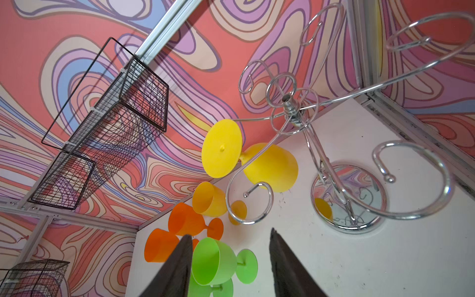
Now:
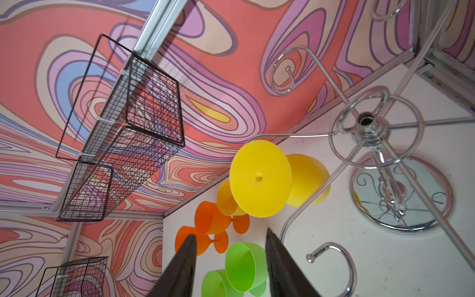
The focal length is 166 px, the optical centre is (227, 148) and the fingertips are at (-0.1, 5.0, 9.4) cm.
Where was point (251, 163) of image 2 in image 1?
[218, 138]
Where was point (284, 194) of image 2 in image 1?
[237, 156]
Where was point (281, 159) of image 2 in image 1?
[238, 132]
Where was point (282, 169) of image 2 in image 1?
[237, 139]
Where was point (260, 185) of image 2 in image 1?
[222, 154]
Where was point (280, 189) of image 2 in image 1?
[235, 154]
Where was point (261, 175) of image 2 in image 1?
[223, 146]
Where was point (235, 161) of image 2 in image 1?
[207, 140]
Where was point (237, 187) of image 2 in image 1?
[207, 159]
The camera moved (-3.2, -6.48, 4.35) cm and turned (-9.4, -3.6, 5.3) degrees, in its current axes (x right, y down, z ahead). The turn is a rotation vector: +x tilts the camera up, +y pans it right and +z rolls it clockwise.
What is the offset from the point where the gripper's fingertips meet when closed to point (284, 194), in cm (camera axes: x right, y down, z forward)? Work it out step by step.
In image 1: (237, 156)
Lens distortion: small
With the camera's turn undone = (237, 156) rotated by (9.4, 3.6, -5.3) degrees = (247, 127)
Shift in y = 127 − 194 = -67 px
Pixels from centre = 127 − 148 = -21 px
Depth = (focal length × move down − pixels from centre × move ahead) / shift = (166 × (-6.48) − (-21) × 4.35) / (-67) = (-1075.68 − (-91.35)) / (-67) = -984.33 / (-67) = 14.7 cm
Right of the camera ≈ 5.0 cm
Down from the camera ≈ 3.8 cm
Offset = (right, down, depth) − fingertips = (5.0, 3.8, 14.7) − (-0.1, 5.0, 9.4) = (5.1, -1.2, 5.3) cm
Between the fingers? no
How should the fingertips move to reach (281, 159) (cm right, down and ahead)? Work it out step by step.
In image 1: (238, 132)
Lens distortion: small
With the camera's turn undone = (238, 132) rotated by (9.4, 3.6, -5.3) degrees = (246, 102)
Shift in y = 102 − 159 = -57 px
Pixels from centre = 102 − 148 = -46 px
Depth = (focal length × move down − pixels from centre × move ahead) / shift = (166 × (-6.48) − (-46) × 4.35) / (-57) = (-1075.68 − (-200.1)) / (-57) = -875.58 / (-57) = 15.4 cm
Right of the camera = (x − centre x) × depth / focal length = (281 − 227) × 15.4 / 166 = 5.0 cm
Down from the camera = (y − centre y) × depth / focal length = (159 − 148) × 15.4 / 166 = 1.0 cm
Offset = (right, down, depth) − fingertips = (5.0, 1.0, 15.4) − (-0.1, 5.0, 9.4) = (5.1, -4.0, 6.0) cm
Between the fingers? no
